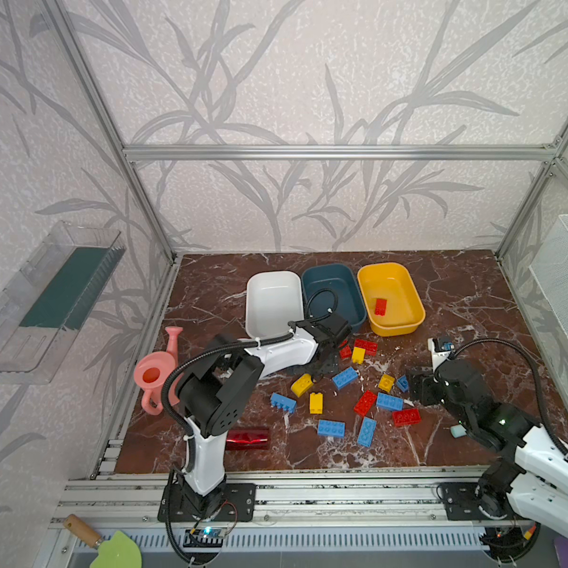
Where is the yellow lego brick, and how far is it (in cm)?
(315, 401), 87.0 cm
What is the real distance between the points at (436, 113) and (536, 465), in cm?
81.2
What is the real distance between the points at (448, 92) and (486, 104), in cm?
10.9
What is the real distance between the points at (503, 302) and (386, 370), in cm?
45.8
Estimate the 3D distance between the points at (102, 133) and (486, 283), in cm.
120.1
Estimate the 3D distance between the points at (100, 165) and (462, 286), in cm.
111.0
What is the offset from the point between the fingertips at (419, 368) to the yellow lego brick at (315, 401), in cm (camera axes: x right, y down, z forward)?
-24.6, 9.2, 4.2
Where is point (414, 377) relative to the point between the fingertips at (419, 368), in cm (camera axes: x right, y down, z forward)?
-3.6, -0.2, -9.4
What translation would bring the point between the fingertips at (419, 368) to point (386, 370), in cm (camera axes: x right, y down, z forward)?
-5.6, 3.5, 12.3
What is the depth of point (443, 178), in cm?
105.3
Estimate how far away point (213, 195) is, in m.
1.087
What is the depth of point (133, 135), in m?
0.934
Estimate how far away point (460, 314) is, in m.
1.070
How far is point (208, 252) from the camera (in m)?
1.242
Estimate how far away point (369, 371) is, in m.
0.949
